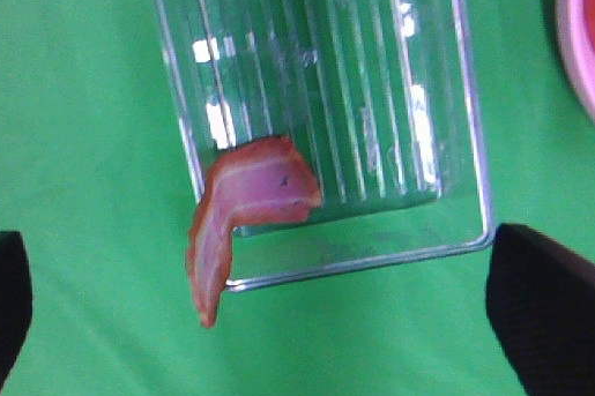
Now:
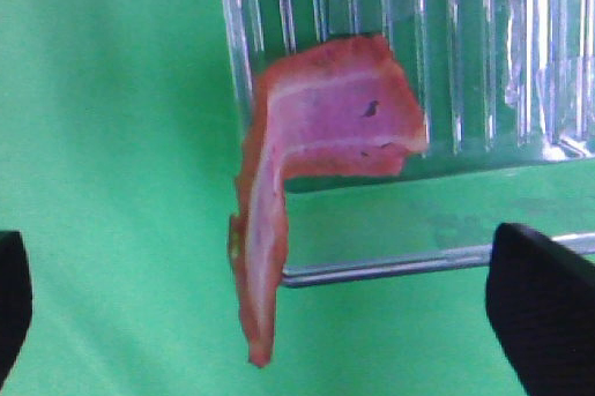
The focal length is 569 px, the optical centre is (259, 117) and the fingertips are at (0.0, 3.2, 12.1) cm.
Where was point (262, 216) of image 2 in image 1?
[209, 250]
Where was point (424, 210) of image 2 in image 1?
[321, 242]
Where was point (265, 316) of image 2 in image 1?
[210, 303]
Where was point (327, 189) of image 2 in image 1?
[263, 233]
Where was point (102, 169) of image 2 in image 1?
[113, 229]
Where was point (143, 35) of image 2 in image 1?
[136, 145]
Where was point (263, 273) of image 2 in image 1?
[210, 281]
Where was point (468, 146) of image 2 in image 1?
[350, 200]
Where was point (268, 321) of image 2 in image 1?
[213, 305]
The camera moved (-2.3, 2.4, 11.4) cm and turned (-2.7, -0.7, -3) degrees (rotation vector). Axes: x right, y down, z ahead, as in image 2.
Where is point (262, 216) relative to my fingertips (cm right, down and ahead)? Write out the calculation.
Same point in image 1: (209, 250)
Lens distortion: small
Corrected for the turn = (209, 250) rotated by (2.7, 0.7, 3) degrees = (210, 219)
Shift in x = 210 − 262 = -52 px
Pixels from centre = 210 − 259 = -49 px
Depth = (focal length × move right − pixels from centre × move ahead) ÷ shift = (569 × (-2.3) − (-49) × 11.4) ÷ (-52) = (-1308.7 − (-558.6)) ÷ (-52) = -750.1 ÷ (-52) = 14.4 cm
Right of the camera = (x − centre x) × depth ÷ focal length = (262 − 259) × 14.4 ÷ 569 = 0.1 cm
Down from the camera = (y − centre y) × depth ÷ focal length = (216 − 117) × 14.4 ÷ 569 = 2.5 cm
Offset = (right, down, depth) − fingertips = (0.1, 2.5, 14.4) − (0.0, 3.2, 12.1) = (0.1, -0.7, 2.3) cm
Between the fingers? no
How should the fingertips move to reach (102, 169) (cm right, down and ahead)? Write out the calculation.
Same point in image 1: (113, 229)
Lens distortion: small
Corrected for the turn = (113, 229) rotated by (2.7, 0.7, 3) degrees = (117, 194)
Shift in y = 194 − 169 = 25 px
Pixels from centre = 194 − 117 = 77 px
Depth = (focal length × move down − pixels from centre × move ahead) ÷ shift = (569 × 2.4 − 77 × 11.4) ÷ 25 = (1365.6 − 877.8) ÷ 25 = 487.8 ÷ 25 = 19.5 cm
Right of the camera = (x − centre x) × depth ÷ focal length = (102 − 259) × 19.5 ÷ 569 = -5.4 cm
Down from the camera = (y − centre y) × depth ÷ focal length = (169 − 117) × 19.5 ÷ 569 = 1.8 cm
Offset = (right, down, depth) − fingertips = (-5.4, 1.8, 19.5) − (0.0, 3.2, 12.1) = (-5.4, -1.4, 7.4) cm
Between the fingers? no
